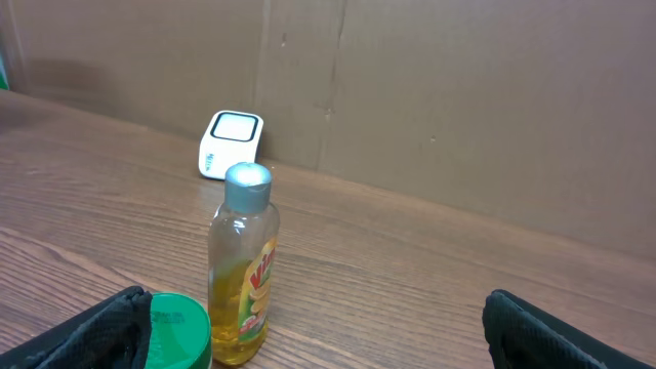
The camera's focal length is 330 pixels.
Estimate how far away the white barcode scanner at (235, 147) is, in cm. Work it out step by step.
Physical span: about 9.0 cm
Endpoints: (201, 138), (255, 152)
Apparent span = sqrt((255 - 201)^2 + (152 - 138)^2) = 56 px
Depth = focal length * physical span / apparent span = 330 * 9.0 / 56 = 53.0 cm
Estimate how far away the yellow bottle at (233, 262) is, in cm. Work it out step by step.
Physical span: about 4.3 cm
Endpoints: (209, 260), (270, 267)
Apparent span = sqrt((270 - 209)^2 + (267 - 260)^2) = 61 px
Depth = focal length * physical span / apparent span = 330 * 4.3 / 61 = 23.3 cm
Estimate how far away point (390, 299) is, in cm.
36.9
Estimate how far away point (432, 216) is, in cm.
56.8
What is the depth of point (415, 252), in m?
0.46
